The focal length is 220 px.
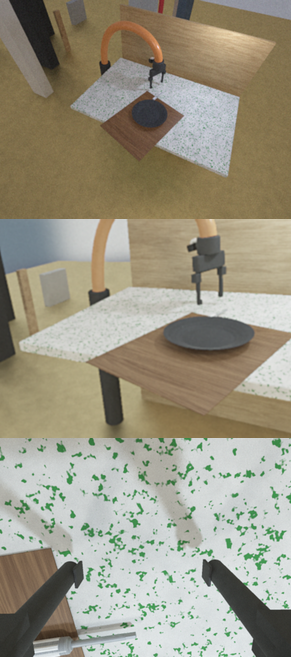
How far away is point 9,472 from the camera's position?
16.6cm

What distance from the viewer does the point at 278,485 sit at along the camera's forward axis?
0.178 m

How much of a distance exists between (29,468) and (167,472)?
0.347 ft

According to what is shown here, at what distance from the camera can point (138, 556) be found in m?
0.191

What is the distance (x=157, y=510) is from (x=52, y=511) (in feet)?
0.277

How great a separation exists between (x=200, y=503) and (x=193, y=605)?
0.096m

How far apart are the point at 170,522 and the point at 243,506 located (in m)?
0.062

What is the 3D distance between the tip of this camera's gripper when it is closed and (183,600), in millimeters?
63

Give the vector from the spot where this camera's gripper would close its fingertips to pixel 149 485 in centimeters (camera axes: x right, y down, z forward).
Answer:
(0.5, -6.6, 0.4)

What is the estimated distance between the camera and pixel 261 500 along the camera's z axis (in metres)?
0.181

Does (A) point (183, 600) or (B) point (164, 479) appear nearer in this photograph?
(B) point (164, 479)

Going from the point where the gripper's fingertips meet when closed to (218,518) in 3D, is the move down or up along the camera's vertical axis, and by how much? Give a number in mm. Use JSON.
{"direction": "up", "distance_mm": 40}

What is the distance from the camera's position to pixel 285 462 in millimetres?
172

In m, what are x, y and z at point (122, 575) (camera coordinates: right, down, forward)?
(-0.020, 0.025, 0.196)

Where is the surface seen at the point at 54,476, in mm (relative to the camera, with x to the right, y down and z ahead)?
(-70, -54, 168)

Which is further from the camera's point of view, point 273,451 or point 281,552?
point 281,552

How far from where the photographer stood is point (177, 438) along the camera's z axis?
0.164 metres

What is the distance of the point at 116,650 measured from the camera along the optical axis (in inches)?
8.73

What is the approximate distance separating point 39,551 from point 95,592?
0.198 ft

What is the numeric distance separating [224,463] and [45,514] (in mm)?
149

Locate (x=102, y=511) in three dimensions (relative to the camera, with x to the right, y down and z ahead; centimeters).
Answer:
(-3.5, -2.9, 17.8)

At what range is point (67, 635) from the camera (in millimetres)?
211

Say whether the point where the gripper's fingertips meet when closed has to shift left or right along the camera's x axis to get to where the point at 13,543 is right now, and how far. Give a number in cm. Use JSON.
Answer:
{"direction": "left", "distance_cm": 10.9}

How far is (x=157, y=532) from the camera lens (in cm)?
18.5
